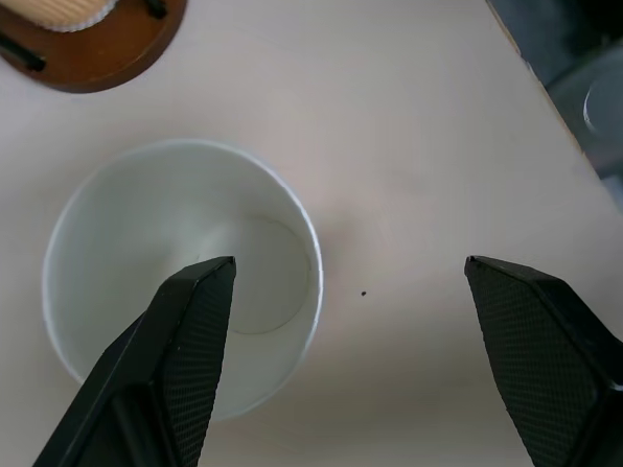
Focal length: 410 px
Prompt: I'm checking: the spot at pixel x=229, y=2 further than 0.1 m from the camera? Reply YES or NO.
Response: YES

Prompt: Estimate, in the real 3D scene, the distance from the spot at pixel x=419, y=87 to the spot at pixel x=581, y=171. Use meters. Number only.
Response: 0.082

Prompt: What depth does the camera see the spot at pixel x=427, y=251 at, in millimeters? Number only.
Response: 185

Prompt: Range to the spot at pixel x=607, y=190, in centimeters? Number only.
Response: 18.3

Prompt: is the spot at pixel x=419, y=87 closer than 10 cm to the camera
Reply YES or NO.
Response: NO

